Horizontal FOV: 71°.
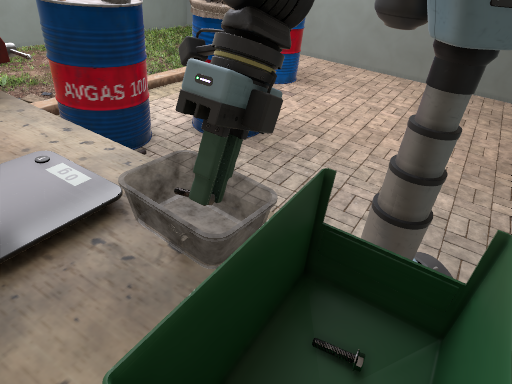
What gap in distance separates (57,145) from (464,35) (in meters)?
0.746

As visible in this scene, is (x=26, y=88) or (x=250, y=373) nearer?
(x=250, y=373)

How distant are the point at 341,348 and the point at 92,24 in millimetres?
2133

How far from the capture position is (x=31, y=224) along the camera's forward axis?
37.6 centimetres

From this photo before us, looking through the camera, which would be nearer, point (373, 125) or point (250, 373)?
point (250, 373)

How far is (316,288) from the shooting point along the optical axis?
35.8cm

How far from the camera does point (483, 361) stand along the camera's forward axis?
0.203 m

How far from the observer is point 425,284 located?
30.7cm

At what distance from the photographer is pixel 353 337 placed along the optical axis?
0.315 m

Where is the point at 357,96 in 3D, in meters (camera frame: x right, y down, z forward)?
(1.097, -1.032, 3.889)

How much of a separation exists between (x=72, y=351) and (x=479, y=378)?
11.13 inches

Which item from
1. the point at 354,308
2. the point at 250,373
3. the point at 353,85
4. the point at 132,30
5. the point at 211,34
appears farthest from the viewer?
the point at 353,85

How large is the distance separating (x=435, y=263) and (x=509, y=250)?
3.581 ft

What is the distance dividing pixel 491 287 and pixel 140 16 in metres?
2.335

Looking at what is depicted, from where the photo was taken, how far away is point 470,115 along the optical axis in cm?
371.5

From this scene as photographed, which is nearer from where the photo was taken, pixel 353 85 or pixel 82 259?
pixel 82 259

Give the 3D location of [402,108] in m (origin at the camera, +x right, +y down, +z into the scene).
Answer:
(1.504, -0.857, 3.695)

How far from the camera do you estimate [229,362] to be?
0.894 feet

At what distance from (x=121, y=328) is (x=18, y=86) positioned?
3562 mm

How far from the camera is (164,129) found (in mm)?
2742

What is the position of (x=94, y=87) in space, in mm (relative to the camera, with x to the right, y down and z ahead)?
(-940, -608, 2095)

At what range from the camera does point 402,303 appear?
32.9 cm

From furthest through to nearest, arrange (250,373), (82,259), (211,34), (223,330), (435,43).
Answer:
(211,34) → (435,43) → (82,259) → (250,373) → (223,330)
